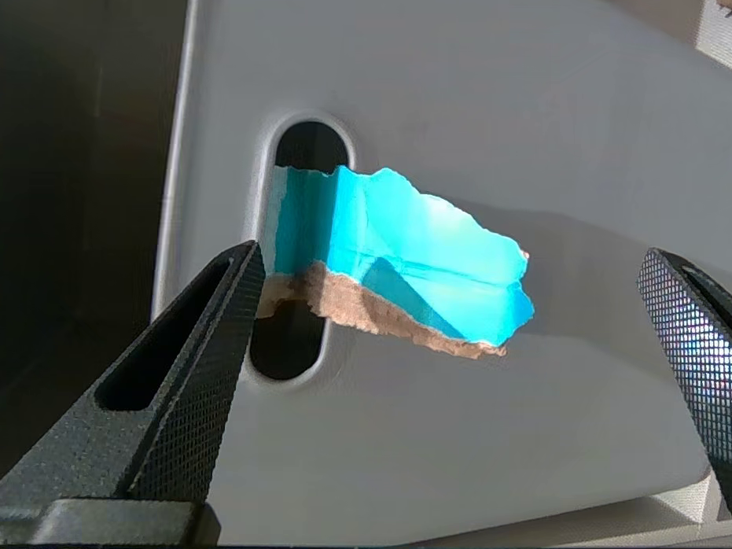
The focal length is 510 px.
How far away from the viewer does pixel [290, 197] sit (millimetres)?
Approx. 159 mm.
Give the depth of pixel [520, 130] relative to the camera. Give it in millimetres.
Approx. 189 mm.
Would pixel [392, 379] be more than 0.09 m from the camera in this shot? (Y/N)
Y.
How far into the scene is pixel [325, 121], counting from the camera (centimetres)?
Approx. 16.1 cm.
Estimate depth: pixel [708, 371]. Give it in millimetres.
Approx. 94 mm.
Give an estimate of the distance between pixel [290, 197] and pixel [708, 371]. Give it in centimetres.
Approx. 11.8 cm.
